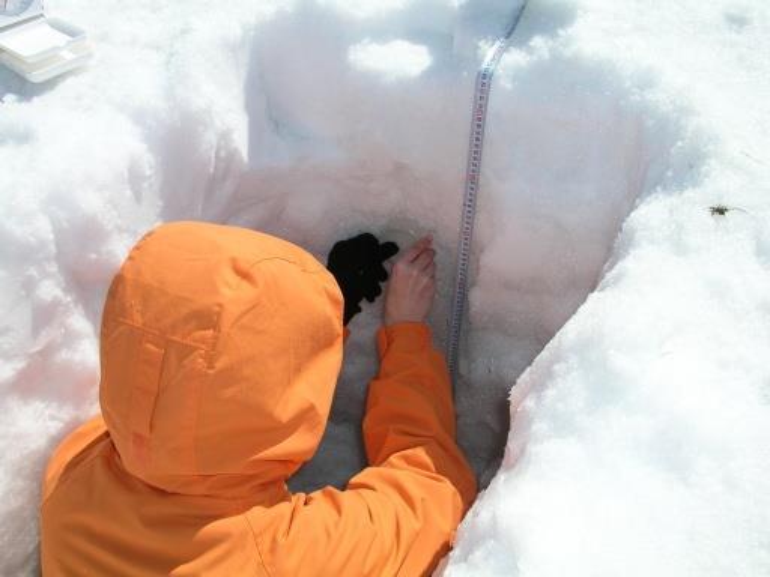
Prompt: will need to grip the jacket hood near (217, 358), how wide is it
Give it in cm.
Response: 28 centimetres

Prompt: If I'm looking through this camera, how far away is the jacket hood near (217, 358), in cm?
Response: Estimated at 142 centimetres.

